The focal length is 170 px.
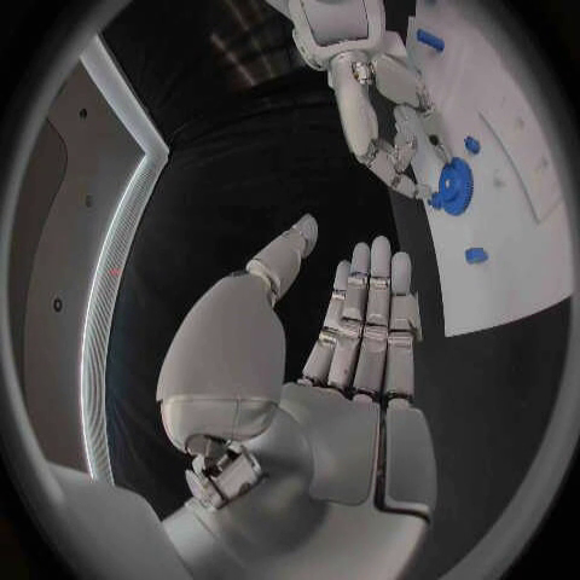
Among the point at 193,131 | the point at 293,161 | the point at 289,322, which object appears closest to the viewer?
the point at 289,322

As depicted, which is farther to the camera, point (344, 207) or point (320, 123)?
point (320, 123)

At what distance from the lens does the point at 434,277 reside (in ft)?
0.682

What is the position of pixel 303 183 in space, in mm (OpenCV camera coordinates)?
(57, -444, 784)

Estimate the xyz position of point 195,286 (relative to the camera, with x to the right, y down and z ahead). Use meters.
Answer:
(-0.469, -0.011, 0.709)

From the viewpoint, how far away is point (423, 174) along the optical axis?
8.01 inches

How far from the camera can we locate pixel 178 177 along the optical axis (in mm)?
1059

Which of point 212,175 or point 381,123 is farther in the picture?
point 212,175

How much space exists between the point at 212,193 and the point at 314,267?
759 mm

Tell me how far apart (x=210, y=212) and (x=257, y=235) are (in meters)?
0.362

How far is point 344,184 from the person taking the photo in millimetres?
745

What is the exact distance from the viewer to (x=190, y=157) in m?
1.114

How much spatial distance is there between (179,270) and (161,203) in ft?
2.262

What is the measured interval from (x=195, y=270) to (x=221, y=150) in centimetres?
84.1

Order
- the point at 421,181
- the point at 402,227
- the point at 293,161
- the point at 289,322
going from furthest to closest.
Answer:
the point at 293,161, the point at 289,322, the point at 402,227, the point at 421,181

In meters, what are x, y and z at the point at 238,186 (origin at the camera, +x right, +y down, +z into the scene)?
(-0.315, -0.482, 0.857)

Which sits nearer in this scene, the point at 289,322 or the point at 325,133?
the point at 289,322

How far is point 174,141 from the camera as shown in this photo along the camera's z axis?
1.199 meters

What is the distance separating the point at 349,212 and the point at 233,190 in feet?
2.129

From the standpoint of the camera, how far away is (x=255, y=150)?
0.945 m

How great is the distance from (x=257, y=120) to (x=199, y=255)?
1.083 meters

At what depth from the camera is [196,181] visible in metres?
0.965

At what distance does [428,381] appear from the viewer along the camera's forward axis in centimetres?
20.1
